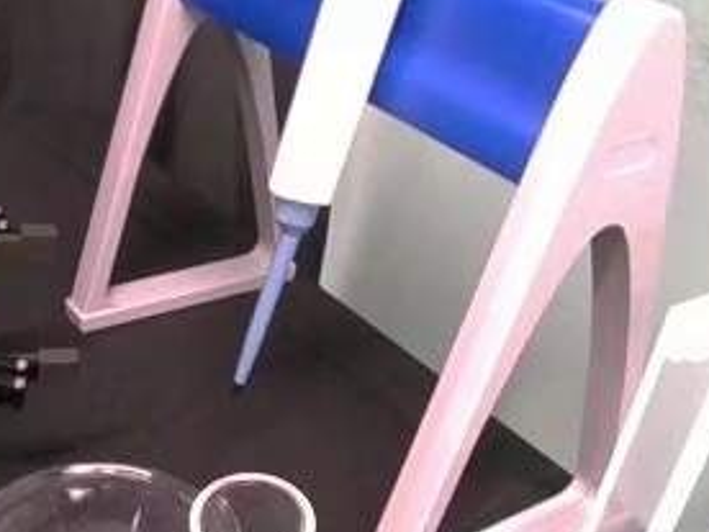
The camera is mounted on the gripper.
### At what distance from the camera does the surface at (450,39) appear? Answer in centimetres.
Around 42.2 cm.

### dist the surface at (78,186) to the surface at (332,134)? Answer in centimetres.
Around 41.2 cm.

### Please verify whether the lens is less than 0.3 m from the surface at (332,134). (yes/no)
No.

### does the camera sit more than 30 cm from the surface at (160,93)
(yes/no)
Yes.

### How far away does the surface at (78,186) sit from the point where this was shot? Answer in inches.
Around 31.2 in.

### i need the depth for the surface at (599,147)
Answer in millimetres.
Around 370 mm.

